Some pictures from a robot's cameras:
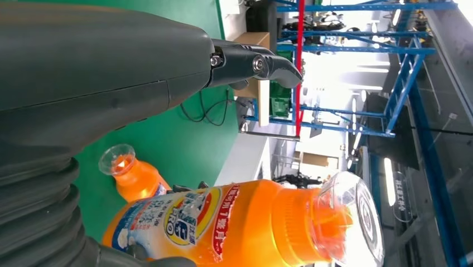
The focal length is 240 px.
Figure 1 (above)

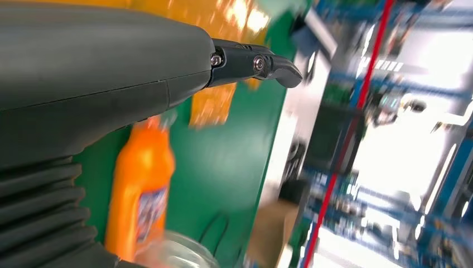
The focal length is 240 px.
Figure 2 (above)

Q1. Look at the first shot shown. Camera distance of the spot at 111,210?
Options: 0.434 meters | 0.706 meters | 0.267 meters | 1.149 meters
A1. 0.434 meters

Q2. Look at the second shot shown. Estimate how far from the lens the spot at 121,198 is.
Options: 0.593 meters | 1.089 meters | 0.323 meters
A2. 0.323 meters

